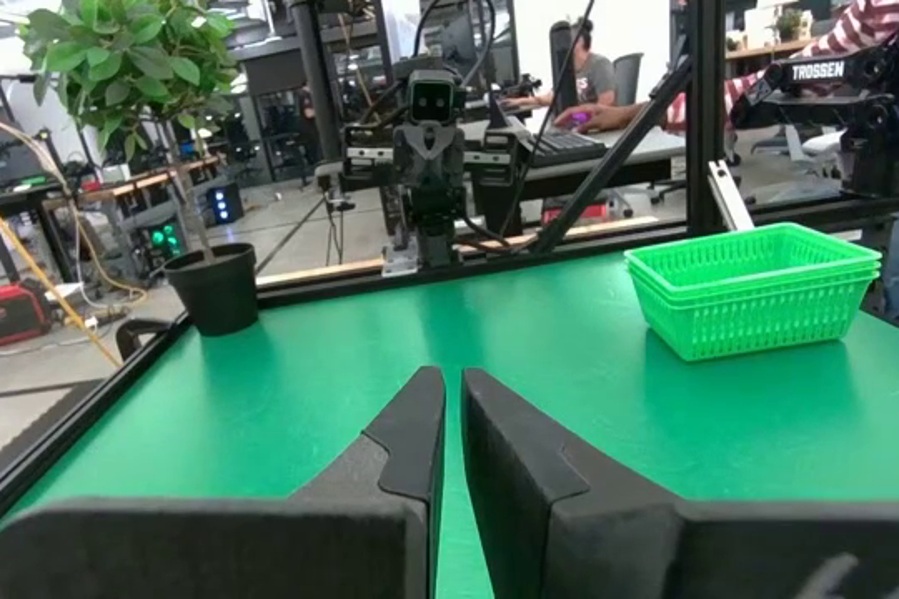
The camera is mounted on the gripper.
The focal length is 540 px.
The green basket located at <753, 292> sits 40.8 cm from the gripper's fingertips.
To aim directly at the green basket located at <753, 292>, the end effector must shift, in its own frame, down.
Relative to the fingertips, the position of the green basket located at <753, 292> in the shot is higher.
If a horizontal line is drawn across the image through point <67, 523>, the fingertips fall above it.
